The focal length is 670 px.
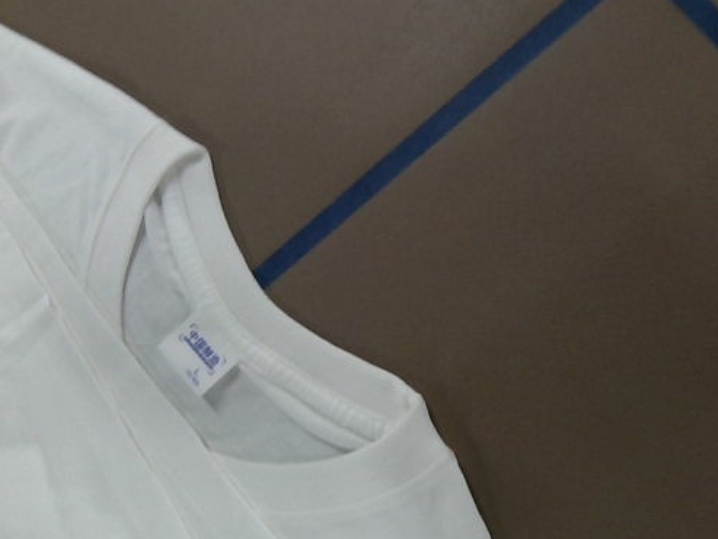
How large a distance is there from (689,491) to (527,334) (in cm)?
8.0

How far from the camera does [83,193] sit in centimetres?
31.9

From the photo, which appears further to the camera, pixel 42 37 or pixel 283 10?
pixel 42 37

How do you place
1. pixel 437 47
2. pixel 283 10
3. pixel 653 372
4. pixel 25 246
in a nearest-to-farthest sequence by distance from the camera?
1. pixel 653 372
2. pixel 437 47
3. pixel 283 10
4. pixel 25 246

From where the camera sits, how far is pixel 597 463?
0.826 ft

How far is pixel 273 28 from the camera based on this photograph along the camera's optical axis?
0.299m

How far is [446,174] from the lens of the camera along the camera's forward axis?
0.898 feet

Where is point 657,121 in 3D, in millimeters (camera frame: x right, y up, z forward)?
(112, 56, 252)

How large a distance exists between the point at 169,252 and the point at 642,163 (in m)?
0.200

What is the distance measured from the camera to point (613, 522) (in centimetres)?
24.9

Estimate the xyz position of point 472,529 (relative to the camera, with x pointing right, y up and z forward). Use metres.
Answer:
(0.044, -0.102, 0.262)

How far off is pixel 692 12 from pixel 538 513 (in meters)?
0.198

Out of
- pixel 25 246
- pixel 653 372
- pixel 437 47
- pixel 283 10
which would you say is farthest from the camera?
pixel 25 246

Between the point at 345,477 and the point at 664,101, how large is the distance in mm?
193

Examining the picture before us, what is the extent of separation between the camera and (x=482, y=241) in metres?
0.268

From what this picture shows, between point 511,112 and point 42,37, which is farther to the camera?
point 42,37

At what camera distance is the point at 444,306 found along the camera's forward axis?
27.1cm

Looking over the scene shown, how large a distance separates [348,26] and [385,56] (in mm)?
21

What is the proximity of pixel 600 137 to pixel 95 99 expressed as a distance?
22.7cm

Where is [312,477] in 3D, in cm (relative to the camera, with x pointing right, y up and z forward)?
(-1.9, -8.7, 28.2)

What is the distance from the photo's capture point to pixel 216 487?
29.4cm

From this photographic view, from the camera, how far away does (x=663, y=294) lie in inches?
9.79

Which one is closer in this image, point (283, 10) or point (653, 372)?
point (653, 372)
